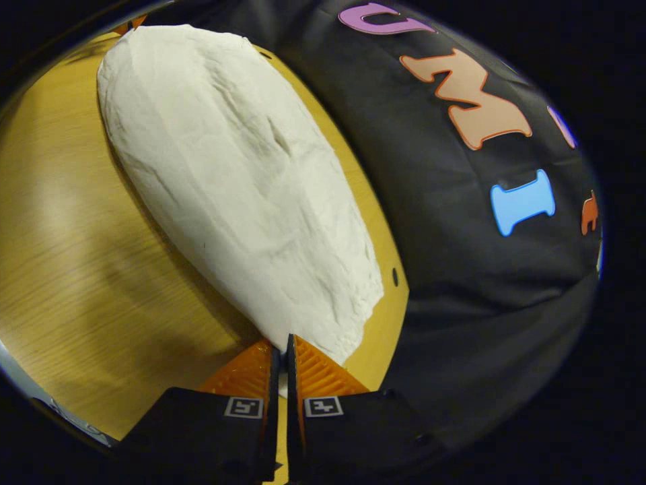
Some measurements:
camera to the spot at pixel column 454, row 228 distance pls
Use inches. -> About 21 inches.
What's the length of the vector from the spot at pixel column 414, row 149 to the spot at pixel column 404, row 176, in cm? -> I'd say 9 centimetres.
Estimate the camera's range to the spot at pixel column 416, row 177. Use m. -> It's roughly 0.53 metres from the lens.
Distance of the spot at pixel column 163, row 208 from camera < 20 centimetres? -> Yep
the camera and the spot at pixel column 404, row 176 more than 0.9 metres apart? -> Nope
